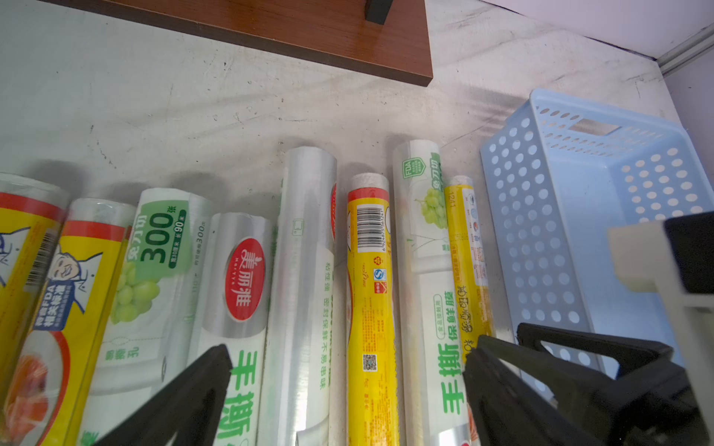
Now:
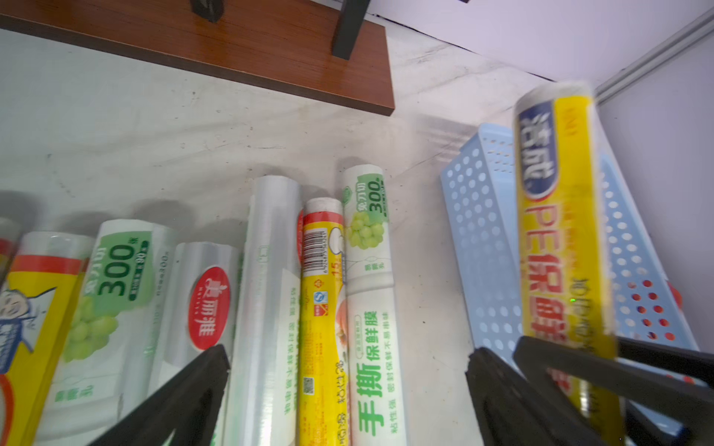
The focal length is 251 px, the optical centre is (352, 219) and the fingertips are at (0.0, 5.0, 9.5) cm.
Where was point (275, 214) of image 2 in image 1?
[309, 187]
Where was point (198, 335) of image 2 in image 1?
[235, 305]
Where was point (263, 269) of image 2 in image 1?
[298, 242]
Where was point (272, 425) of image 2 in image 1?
[307, 398]
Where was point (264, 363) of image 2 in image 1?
[299, 337]
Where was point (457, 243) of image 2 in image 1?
[499, 224]
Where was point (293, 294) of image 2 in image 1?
[328, 269]
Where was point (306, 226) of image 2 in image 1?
[353, 201]
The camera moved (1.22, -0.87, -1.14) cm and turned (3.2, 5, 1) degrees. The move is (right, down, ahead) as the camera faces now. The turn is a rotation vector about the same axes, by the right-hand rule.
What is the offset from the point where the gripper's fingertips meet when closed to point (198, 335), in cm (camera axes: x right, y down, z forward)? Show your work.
In image 1: (235, 305)
Lens distortion: small
With the camera's turn undone = (235, 305) rotated by (-3.2, -5, -1) degrees = (206, 328)
Parallax in x = 206 - 198 = 8 px, too small to triangulate
Depth ≈ 16.5 cm
Right of the camera ≈ -10.1 cm
Down from the camera ≈ 7.2 cm
Offset = (right, down, depth) - fingertips = (-10.1, 7.2, 16.5) - (0.0, 5.0, 9.5) = (-10.1, 2.2, 7.0) cm
Between the fingers? no
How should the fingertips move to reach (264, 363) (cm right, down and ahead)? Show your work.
In image 1: (299, 337)
Lens distortion: small
With the camera's turn undone = (299, 337) rotated by (-3.2, -5, -1) degrees = (276, 359)
Parallax in x = 276 - 264 = 12 px
Pixels from centre = 276 - 352 = -76 px
Depth = (focal length * move right - pixels from centre * move ahead) / parallax = (251 * 1.22 - (-76) * (-1.14)) / 12 = (306.22 - 86.64) / 12 = 219.58 / 12 = 18.3 cm
Right of the camera ≈ -6.3 cm
Down from the camera ≈ 9.9 cm
Offset = (right, down, depth) - fingertips = (-6.3, 9.9, 18.3) - (0.0, 5.0, 9.5) = (-6.3, 4.9, 8.8) cm
Between the fingers? no
